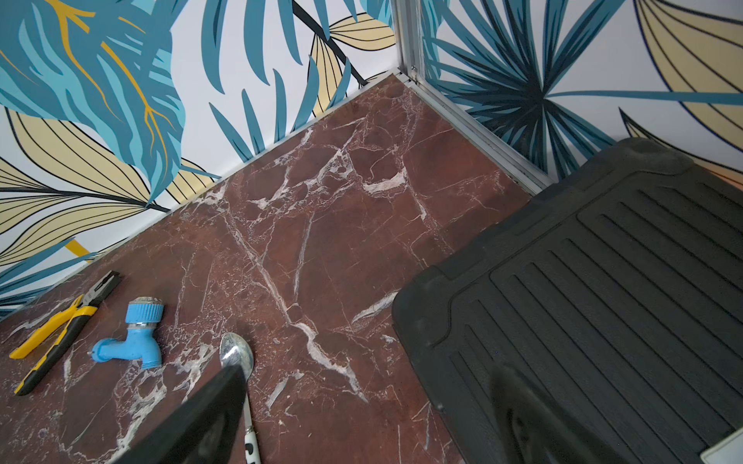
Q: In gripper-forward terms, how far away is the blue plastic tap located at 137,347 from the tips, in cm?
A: About 16.5 cm.
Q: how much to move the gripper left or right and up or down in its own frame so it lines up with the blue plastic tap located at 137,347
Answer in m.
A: 0.288 m left, 0.182 m down.
